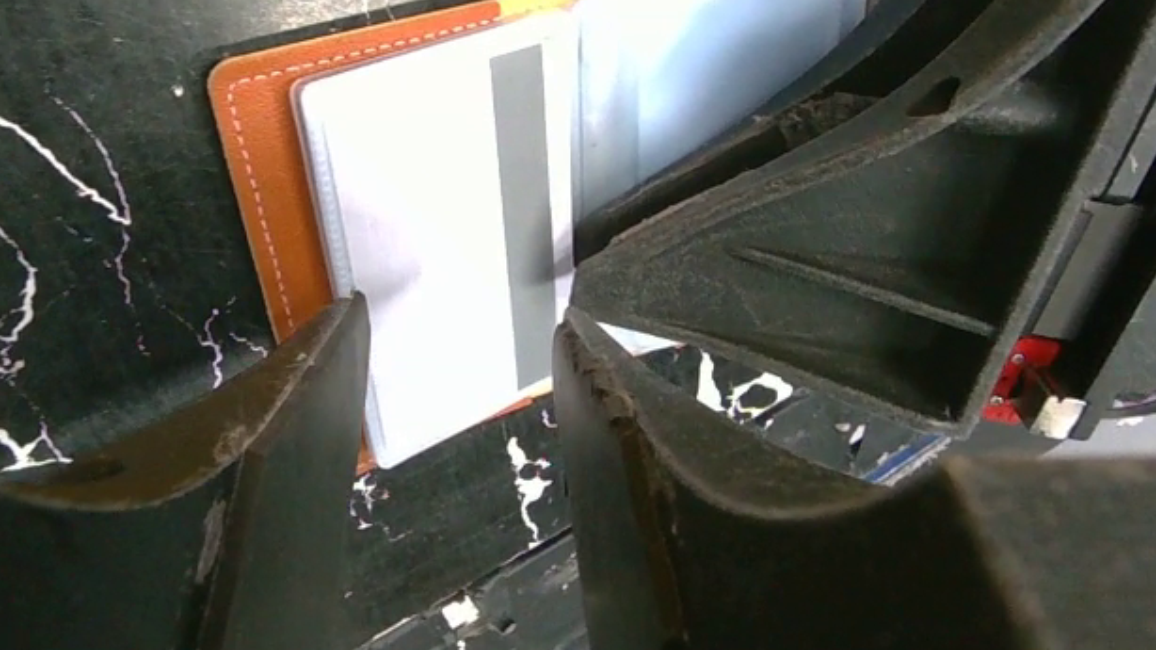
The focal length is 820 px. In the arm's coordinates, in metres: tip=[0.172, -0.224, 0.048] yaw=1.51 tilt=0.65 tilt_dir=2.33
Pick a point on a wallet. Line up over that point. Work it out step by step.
Wallet: pixel (424, 162)
Going straight down, the gripper lands at: (401, 262)
Error right in the image ≈ 0.005 m
Error up in the image ≈ 0.021 m
Image right, in the arm's axes = (cos(yaw), sin(yaw)) = (cos(1.51), sin(1.51)) = (0.061, 0.998)
Image up, in the arm's axes = (-sin(yaw), cos(yaw)) = (-0.998, 0.061)
Move = error right × image right + error up × image up = 0.005 × (0.061, 0.998) + 0.021 × (-0.998, 0.061) = (-0.021, 0.006) m
Target = tip + move = (0.172, -0.224) + (-0.021, 0.006) = (0.151, -0.218) m
Distance to move = √((-0.021)² + 0.006²) = 0.022 m
Lined up already (within 0.02 m)? 0.022 ≥ 0.02, so no
